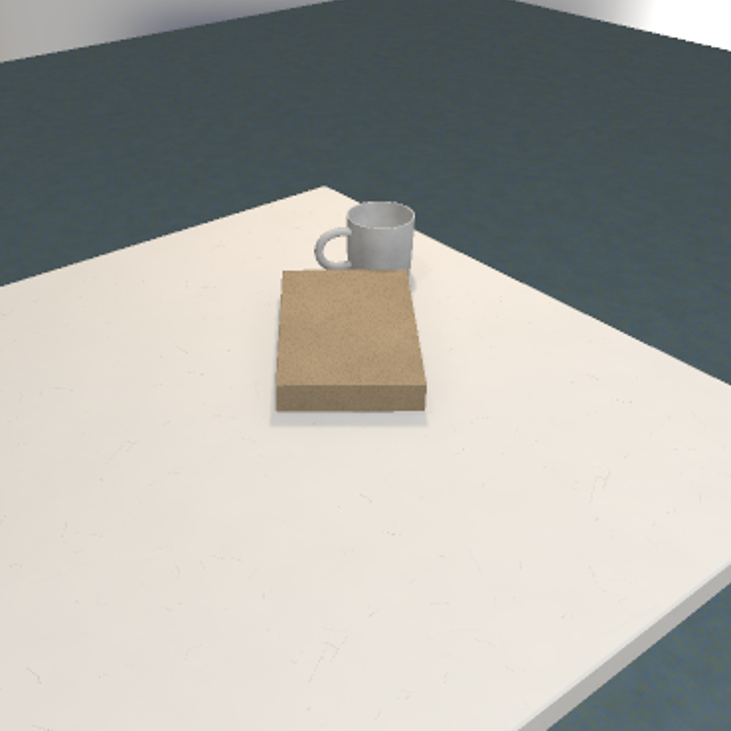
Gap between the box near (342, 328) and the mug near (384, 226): 1.2 cm
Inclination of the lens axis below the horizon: 33 degrees
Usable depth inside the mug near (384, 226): 6.6 cm
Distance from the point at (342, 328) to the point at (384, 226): 21.7 cm
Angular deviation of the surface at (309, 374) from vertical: 89 degrees
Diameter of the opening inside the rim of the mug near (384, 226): 7.2 cm
